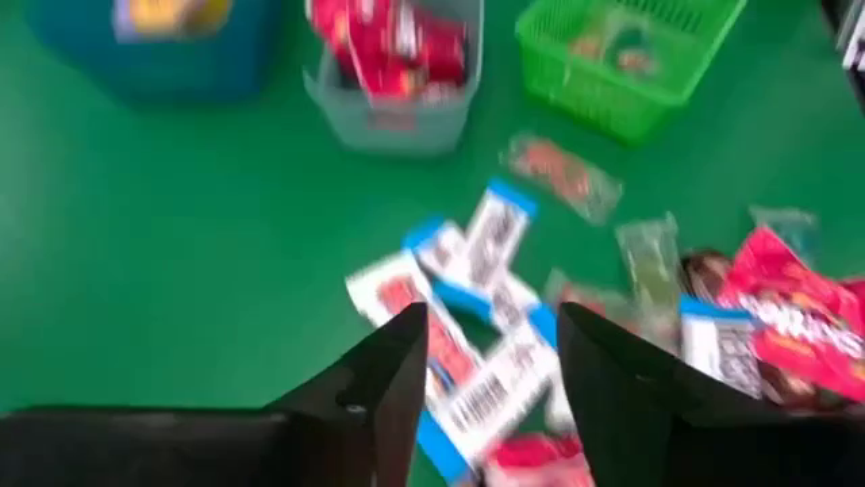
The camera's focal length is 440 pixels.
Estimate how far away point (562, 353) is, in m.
0.098
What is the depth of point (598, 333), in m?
0.085
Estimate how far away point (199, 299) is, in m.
0.256
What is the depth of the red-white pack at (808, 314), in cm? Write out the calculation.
True span ≈ 5.4 cm
Endpoints: (770, 364), (834, 281)
Span in pixels = √((834 − 770)² + (364 − 281)²) = 105 px
Depth = focal length × true span / span in pixels = 440 × 5.4 / 105 = 22.6 cm
